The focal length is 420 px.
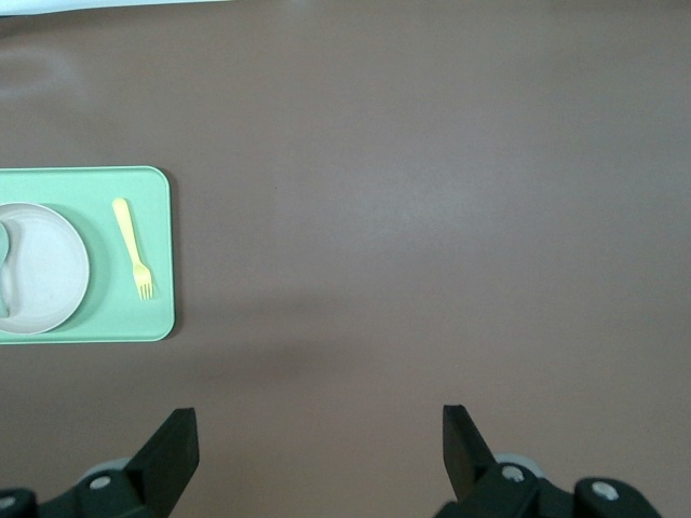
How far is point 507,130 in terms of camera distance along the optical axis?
24.78 inches

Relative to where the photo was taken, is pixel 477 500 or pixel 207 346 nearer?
pixel 477 500

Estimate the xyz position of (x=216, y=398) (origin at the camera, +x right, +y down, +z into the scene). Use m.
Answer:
(-0.204, 0.214, 0.645)

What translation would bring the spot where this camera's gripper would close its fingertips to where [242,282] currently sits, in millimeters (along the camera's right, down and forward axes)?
(-151, -27, 475)

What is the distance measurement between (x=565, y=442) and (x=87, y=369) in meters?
0.753

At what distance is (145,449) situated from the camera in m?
0.119

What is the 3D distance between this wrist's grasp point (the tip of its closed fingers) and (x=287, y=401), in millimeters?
514

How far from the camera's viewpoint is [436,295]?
0.639 metres

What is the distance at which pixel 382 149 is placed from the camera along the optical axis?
631 mm

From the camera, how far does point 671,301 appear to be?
64.0cm

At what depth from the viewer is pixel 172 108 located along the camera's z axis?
24.71 inches

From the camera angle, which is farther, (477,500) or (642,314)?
(642,314)

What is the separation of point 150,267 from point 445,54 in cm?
55.1

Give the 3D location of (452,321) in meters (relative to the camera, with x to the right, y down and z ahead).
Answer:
(0.161, 0.093, 0.641)

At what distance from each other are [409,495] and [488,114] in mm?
601

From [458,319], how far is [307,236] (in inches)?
10.39

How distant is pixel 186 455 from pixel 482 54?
666 mm

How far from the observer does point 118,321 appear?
63.7 centimetres

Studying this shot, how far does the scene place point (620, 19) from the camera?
623 mm

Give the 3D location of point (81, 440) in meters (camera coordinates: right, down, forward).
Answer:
(-0.417, 0.282, 0.647)

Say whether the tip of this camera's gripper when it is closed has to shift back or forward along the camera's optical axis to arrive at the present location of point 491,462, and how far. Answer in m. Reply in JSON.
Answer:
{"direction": "back", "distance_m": 0.051}

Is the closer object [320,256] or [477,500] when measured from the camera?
[477,500]

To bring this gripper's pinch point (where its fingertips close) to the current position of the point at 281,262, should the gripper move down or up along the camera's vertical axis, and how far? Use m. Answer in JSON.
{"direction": "up", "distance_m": 0.057}

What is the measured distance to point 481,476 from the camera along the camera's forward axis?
11.0cm

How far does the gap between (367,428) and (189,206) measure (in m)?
0.438
